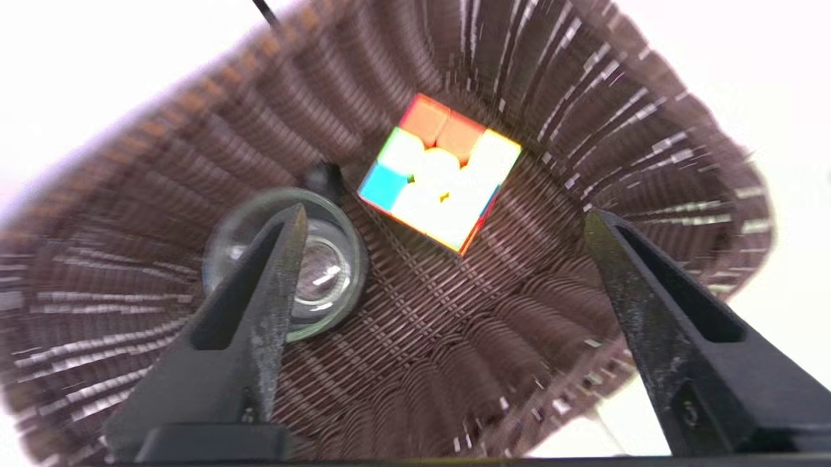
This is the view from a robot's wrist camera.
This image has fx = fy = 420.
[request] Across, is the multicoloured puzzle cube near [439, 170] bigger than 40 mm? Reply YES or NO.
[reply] YES
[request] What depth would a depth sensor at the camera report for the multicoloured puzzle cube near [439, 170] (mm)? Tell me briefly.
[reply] The multicoloured puzzle cube near [439, 170] sits about 200 mm away.
